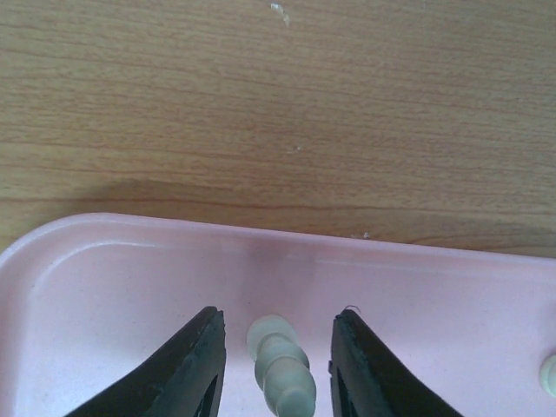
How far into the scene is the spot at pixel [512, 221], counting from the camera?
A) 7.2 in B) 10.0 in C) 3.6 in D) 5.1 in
D
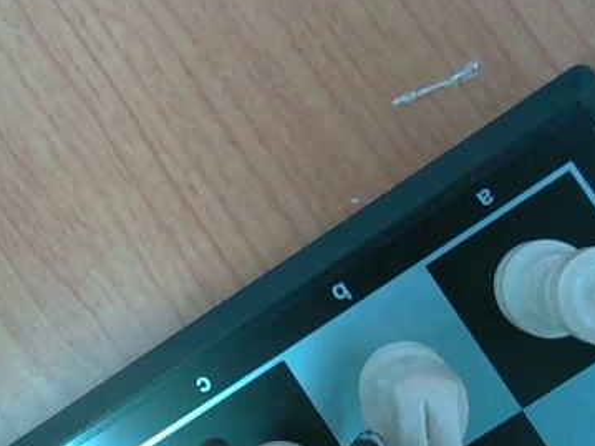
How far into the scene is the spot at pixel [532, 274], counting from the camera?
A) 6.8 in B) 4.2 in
B
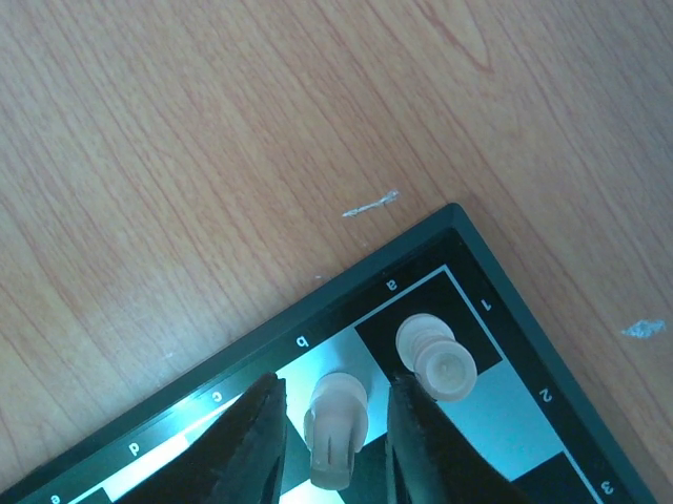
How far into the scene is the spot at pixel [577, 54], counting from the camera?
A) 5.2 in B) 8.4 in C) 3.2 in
A
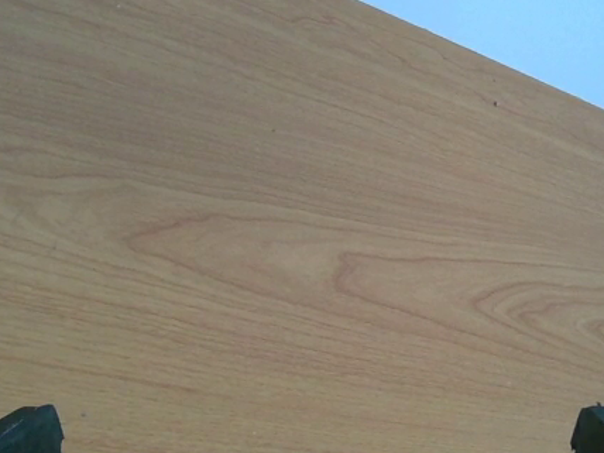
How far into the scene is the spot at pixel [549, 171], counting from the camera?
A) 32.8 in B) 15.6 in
B
